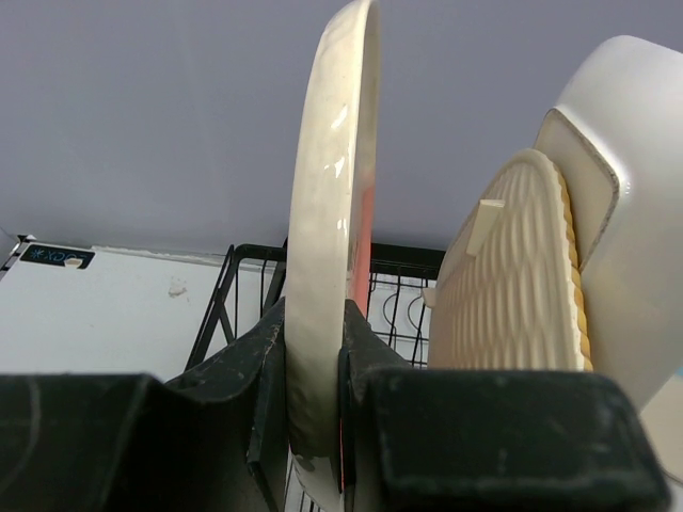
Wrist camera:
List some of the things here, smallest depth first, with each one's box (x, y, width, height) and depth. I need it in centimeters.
- beige ribbed round object: [428, 149, 164, 221]; 19.2 cm
- black wire dish rack: [186, 242, 259, 270]; 64.5 cm

